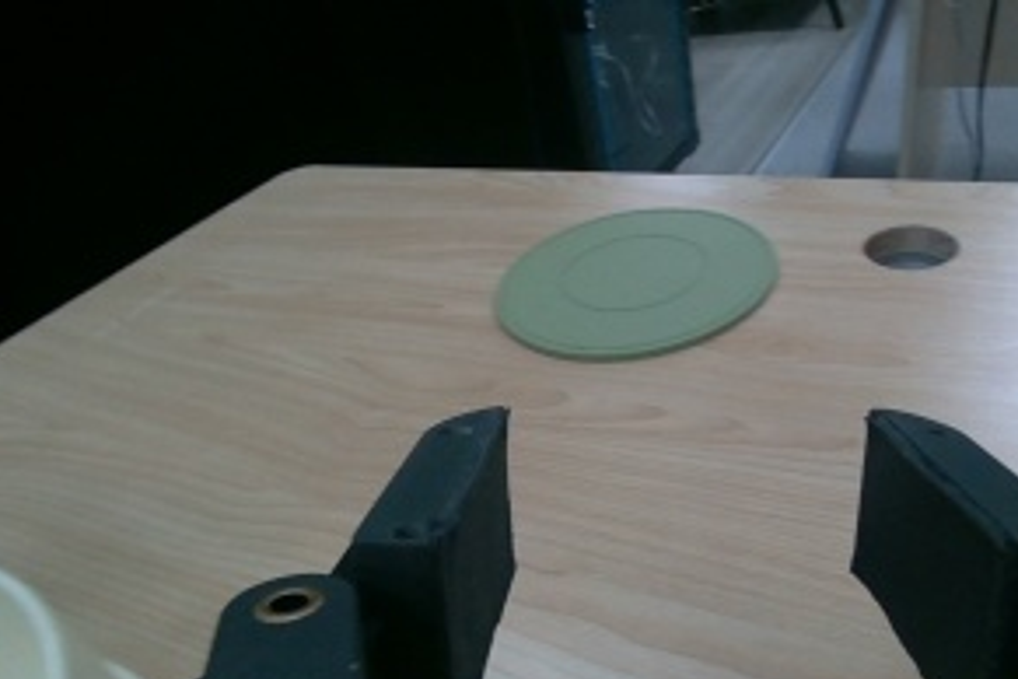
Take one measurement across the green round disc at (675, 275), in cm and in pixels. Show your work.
Physical size ≈ 15.7 cm
Edges: (497, 311), (775, 256)
Size in the image = √((775 - 497)² + (311 - 256)²) = 283 px
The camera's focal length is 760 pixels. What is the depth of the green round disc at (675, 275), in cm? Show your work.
Depth = focal length × physical size / size in the image = 760 × 15.7 / 283 = 42.2 cm
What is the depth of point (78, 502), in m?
0.36
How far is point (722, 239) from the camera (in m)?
0.45
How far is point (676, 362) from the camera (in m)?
0.37
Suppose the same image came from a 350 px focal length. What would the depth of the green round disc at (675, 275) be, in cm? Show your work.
Depth = focal length × physical size / size in the image = 350 × 15.7 / 283 = 19.4 cm
